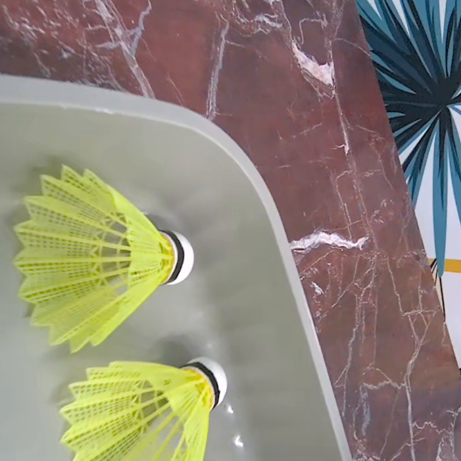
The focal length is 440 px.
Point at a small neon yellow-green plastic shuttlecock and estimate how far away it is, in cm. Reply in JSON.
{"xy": [137, 415], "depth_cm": 21.1}
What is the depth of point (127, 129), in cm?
17.2
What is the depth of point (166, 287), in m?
0.235
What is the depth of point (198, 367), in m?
0.221
